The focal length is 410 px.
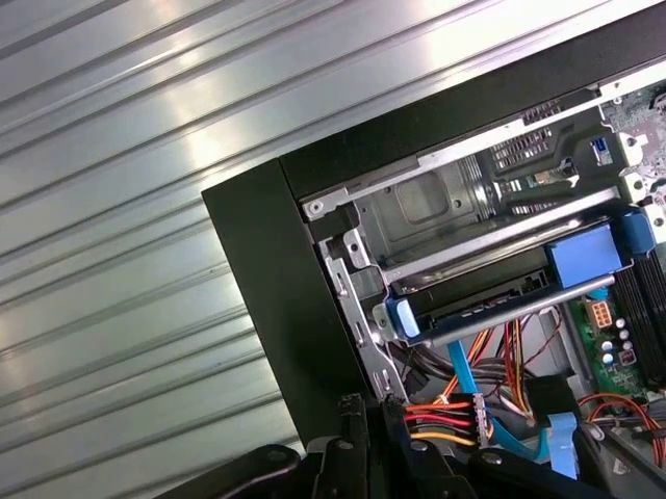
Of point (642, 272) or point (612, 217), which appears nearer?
point (612, 217)

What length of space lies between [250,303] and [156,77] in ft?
0.857

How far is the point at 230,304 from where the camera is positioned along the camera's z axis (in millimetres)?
348

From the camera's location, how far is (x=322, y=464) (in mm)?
105

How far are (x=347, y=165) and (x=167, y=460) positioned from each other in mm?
330

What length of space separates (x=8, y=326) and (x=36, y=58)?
232 mm

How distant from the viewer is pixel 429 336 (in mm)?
192

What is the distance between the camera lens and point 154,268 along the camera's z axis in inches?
13.75

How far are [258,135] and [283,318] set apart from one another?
211mm

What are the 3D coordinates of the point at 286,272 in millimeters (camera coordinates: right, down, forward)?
(-19, 7, 168)

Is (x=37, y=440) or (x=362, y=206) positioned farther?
(x=37, y=440)

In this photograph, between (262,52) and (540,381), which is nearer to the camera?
(540,381)

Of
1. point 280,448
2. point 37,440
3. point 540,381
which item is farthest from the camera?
point 37,440

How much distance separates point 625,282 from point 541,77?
22.2cm

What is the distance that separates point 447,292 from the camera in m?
0.185

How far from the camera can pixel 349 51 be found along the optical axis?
0.327 meters

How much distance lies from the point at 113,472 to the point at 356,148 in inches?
14.68

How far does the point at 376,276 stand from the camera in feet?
0.617

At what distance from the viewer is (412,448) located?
113 millimetres

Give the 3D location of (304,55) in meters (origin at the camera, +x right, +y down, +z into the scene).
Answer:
(-0.023, -0.160, 0.329)

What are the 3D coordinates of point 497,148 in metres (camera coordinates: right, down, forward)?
(0.117, -0.075, 0.289)

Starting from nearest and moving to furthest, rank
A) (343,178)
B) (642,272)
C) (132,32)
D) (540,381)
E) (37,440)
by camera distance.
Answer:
(540,381) < (343,178) < (642,272) < (132,32) < (37,440)

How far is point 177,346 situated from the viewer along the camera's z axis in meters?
0.353
